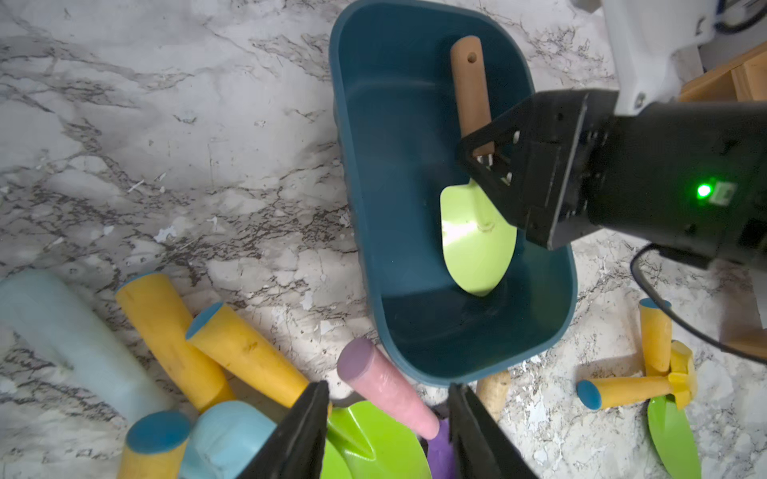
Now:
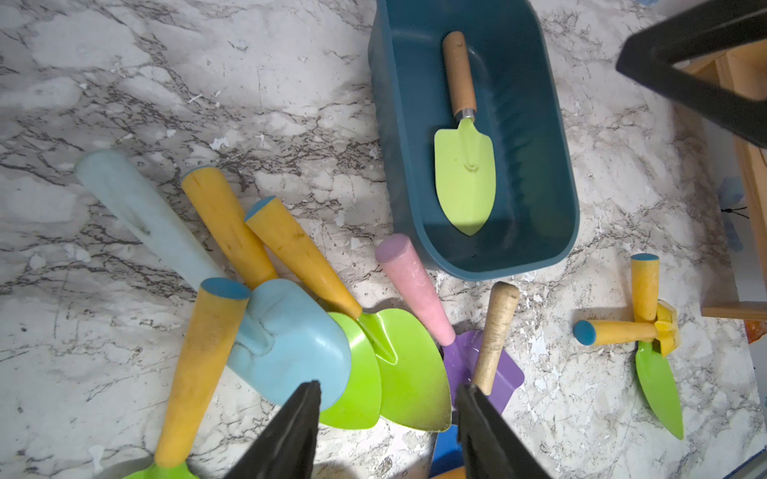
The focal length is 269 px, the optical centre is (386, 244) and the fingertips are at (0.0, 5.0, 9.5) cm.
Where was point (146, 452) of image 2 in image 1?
out of view
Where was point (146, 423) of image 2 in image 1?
out of view
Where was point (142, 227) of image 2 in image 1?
[64, 362]
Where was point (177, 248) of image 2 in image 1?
[105, 382]
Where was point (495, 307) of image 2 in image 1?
[483, 393]
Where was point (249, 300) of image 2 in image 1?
[190, 439]
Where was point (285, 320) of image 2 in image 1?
[234, 451]
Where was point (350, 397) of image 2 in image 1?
out of view
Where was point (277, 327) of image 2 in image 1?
[225, 460]
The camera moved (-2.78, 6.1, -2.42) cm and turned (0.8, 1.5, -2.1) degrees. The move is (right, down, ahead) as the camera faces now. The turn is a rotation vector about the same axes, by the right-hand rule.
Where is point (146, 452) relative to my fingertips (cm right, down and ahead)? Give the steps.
Match in image 1: out of view, so can't triangulate
Estimated depth ≈ 16.5 cm
Right of the camera ≈ -14.8 cm
Down from the camera ≈ 12.0 cm
Offset = (right, down, depth) − fingertips = (-14.8, 12.0, 16.5) − (0.0, 5.0, 9.5) = (-14.8, 7.0, 7.0) cm
Between the fingers? no
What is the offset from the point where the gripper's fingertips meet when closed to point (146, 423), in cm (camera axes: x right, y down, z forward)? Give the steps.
Match in image 1: out of view, so can't triangulate
Estimated depth ≈ 16.7 cm
Right of the camera ≈ -15.0 cm
Down from the camera ≈ 10.5 cm
Offset = (right, down, depth) − fingertips = (-15.0, 10.5, 16.7) − (0.0, 5.0, 9.5) = (-15.0, 5.5, 7.2) cm
Between the fingers? no
